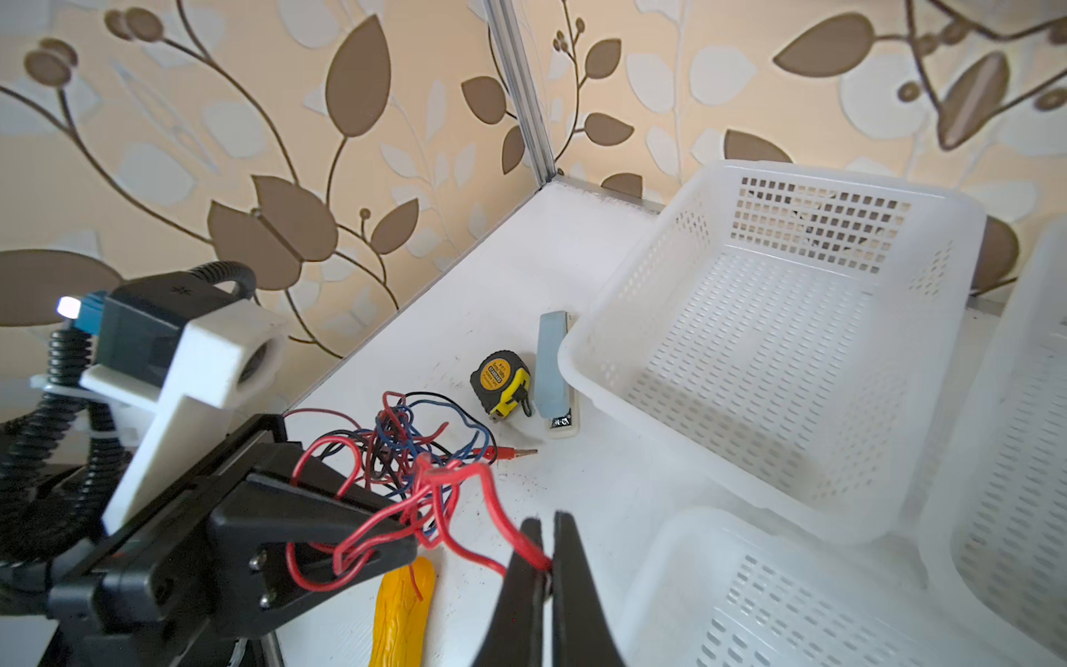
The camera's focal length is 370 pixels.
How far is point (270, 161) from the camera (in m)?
0.499
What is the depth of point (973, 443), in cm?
23.1
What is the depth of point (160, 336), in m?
0.125
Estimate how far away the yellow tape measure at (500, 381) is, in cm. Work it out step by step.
Real size ≈ 7.7 cm
Edge pixels: (497, 352), (505, 417)
Size in pixels = sqrt((505 - 497)^2 + (417 - 352)^2) = 65 px
Distance from the camera = focal length * real size / size in pixels = 370 * 7.7 / 65 = 43.8 cm
